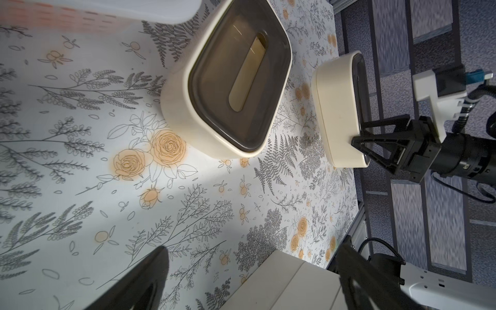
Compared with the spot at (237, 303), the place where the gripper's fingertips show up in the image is higher.
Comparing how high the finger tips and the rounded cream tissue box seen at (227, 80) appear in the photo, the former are lower.
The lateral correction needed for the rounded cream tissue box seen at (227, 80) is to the left.
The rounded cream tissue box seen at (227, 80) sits 18.3 cm from the camera.
